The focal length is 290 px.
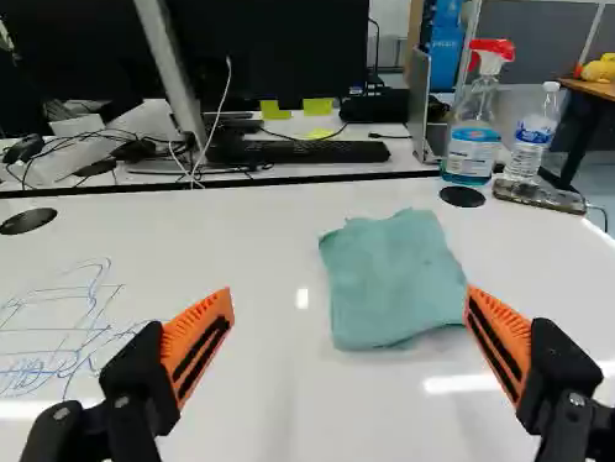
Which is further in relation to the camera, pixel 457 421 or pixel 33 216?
pixel 33 216

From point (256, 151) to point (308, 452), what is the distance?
25.01 inches

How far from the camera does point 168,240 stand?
0.522m

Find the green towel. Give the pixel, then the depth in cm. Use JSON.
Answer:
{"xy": [394, 277], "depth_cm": 37.5}

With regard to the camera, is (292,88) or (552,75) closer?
(292,88)

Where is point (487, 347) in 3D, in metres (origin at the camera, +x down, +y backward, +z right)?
(0.060, -0.141, 0.093)

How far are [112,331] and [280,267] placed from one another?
211 mm

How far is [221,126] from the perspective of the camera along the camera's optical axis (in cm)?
86.4

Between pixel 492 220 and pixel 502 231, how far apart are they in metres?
0.035

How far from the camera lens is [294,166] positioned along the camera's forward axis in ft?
2.398

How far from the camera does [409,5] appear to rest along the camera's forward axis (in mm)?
4507

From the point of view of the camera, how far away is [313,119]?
104.3cm

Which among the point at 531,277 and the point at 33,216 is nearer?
the point at 531,277

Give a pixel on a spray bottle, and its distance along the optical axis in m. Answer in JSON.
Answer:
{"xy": [476, 122], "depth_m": 0.538}

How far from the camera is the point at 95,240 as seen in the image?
0.539m

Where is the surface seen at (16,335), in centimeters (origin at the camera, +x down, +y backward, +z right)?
(12.3, -38.2, -34.1)

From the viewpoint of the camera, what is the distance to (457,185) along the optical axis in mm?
601

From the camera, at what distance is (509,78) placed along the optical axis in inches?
60.45

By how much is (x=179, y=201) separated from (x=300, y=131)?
47.2 cm

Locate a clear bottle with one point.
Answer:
(534, 134)
